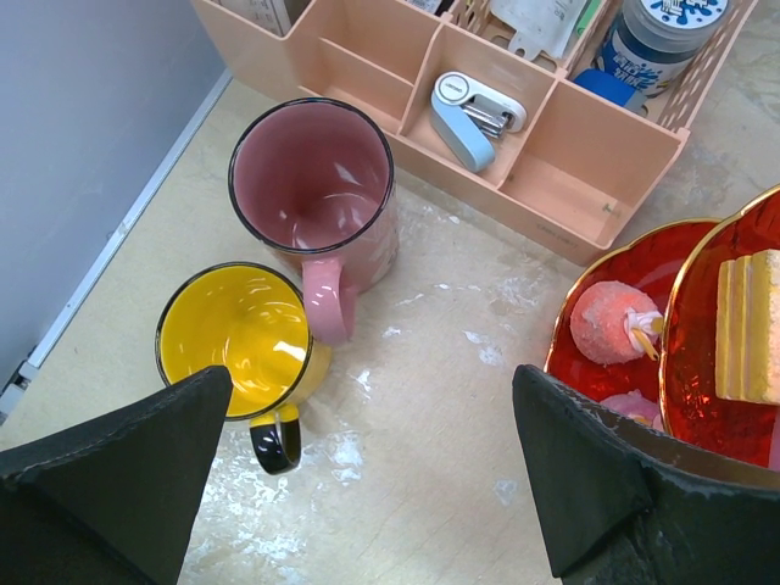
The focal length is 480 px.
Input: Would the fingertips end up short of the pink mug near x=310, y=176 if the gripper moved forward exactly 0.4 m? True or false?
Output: false
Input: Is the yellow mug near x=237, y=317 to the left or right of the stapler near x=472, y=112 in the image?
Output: left
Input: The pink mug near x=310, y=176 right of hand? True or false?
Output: false
